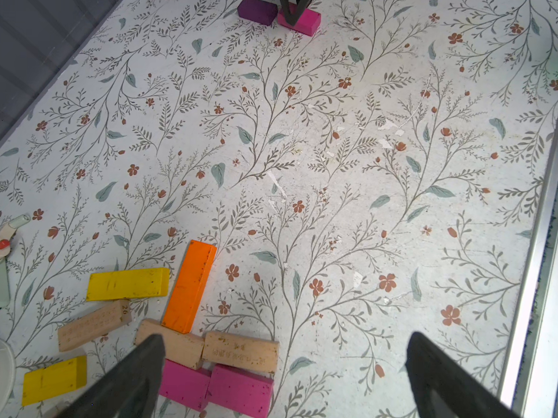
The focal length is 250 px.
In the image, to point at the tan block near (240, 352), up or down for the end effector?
down
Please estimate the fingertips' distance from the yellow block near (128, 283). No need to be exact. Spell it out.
twenty-five centimetres
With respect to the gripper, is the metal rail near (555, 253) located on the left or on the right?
right
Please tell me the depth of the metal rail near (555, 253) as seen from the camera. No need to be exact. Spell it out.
twenty-five centimetres
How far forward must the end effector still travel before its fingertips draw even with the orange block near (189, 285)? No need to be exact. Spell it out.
fourteen centimetres
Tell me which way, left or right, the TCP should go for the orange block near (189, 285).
left
